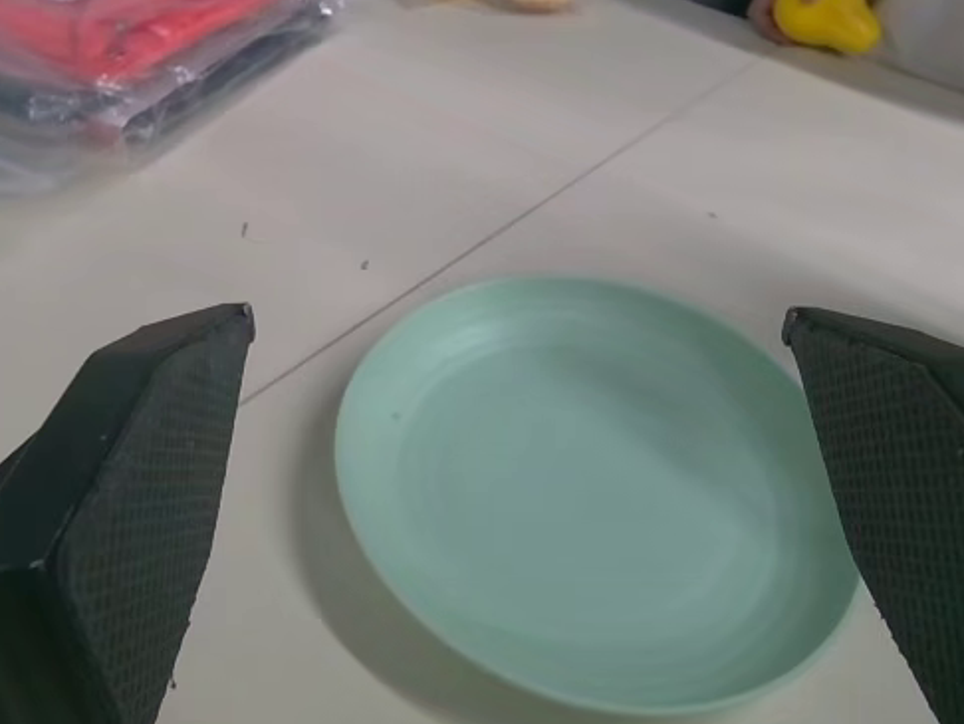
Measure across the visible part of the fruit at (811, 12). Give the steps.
True size ~ 7.5 cm
Opposite edges: (775, 19), (868, 3)
Size in pixels = sqrt((868 - 775)**2 + (19 - 3)**2) = 94 px
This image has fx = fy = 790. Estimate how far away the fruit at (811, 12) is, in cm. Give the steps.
Depth = focal length * true size / size in pixels = 790 * 7.5 / 94 = 63.0 cm
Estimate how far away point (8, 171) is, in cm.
41.6
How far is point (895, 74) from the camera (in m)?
0.655
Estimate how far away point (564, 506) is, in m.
0.280
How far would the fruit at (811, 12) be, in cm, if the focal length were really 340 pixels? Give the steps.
Depth = focal length * true size / size in pixels = 340 * 7.5 / 94 = 27.1 cm
